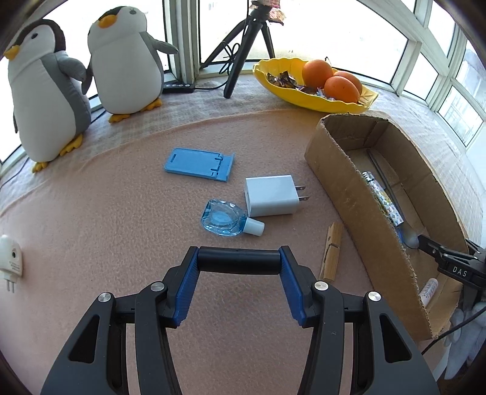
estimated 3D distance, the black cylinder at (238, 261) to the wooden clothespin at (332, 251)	10 cm
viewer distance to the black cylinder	11 cm
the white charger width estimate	5 cm
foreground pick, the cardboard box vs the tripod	the cardboard box
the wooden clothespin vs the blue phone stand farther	the blue phone stand
